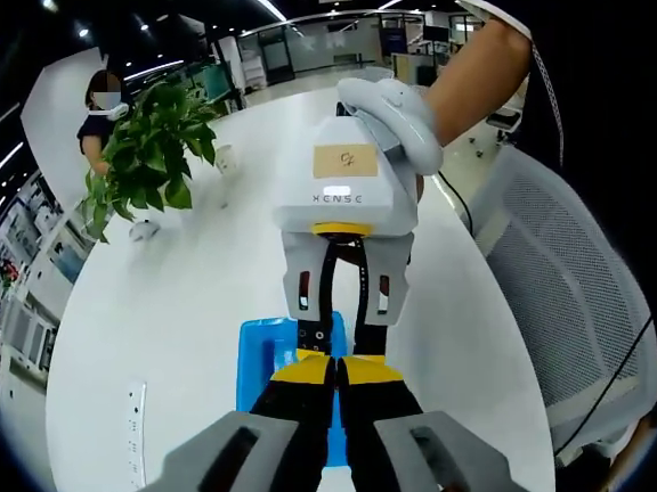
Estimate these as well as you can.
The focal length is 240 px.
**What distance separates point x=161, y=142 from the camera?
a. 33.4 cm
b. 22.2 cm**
a

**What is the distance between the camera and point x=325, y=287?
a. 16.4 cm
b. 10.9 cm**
a

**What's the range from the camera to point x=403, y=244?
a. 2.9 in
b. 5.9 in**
b

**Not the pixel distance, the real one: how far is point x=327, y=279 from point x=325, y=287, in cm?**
0.6 cm

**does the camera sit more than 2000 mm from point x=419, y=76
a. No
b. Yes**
b

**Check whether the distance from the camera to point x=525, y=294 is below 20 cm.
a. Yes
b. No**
b

